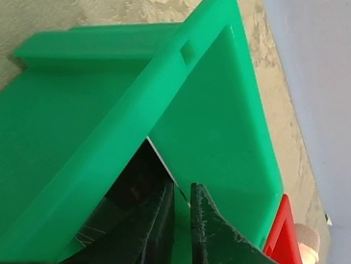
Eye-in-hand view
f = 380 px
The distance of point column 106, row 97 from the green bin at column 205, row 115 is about 5.2 cm.
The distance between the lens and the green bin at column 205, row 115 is 15.3 cm.
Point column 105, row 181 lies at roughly 8.7 cm from the camera.
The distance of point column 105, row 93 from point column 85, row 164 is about 3.9 cm.
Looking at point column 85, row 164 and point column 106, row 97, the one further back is point column 106, row 97.
